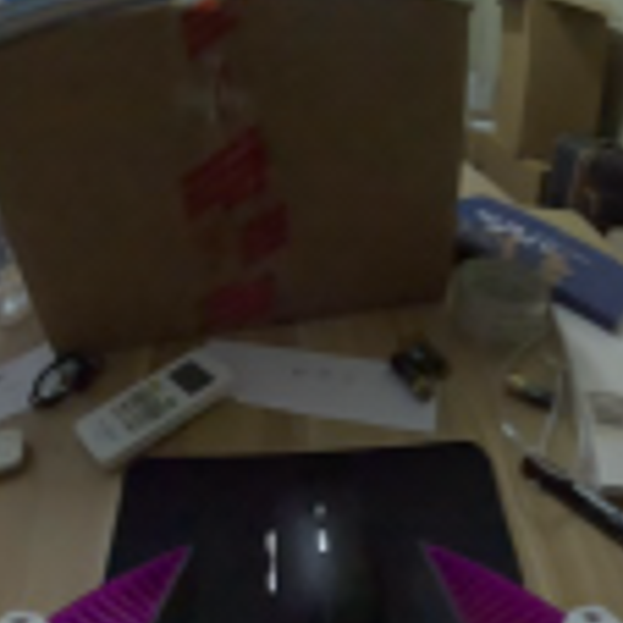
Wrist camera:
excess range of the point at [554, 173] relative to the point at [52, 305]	4 feet.
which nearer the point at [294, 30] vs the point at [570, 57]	The point at [294, 30].
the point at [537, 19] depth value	5 feet.
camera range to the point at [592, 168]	5 feet.
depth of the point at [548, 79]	6 feet.
